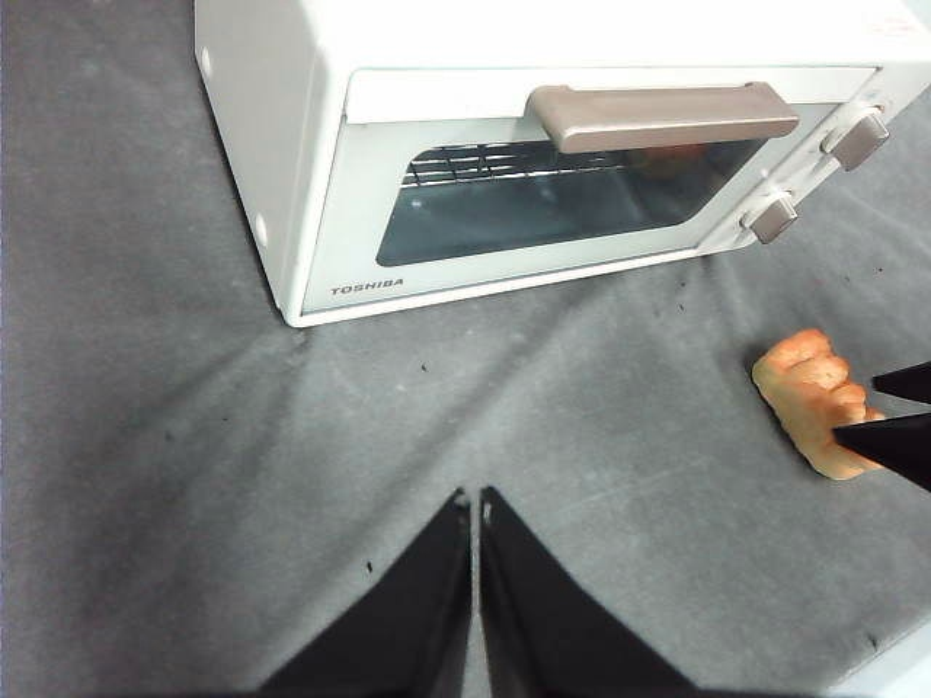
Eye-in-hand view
lateral correction for the handle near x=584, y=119 - right
the handle height off gripper centerline, wrist view - 7 centimeters up
range to the handle - 25 centimeters
